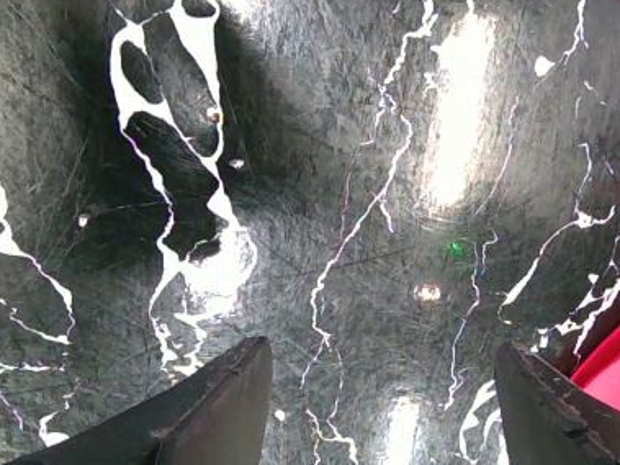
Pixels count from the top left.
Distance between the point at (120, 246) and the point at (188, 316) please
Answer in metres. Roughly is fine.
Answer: 0.03
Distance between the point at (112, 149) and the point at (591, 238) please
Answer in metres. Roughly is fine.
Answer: 0.16
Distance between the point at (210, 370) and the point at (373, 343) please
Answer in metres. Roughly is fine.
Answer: 0.09
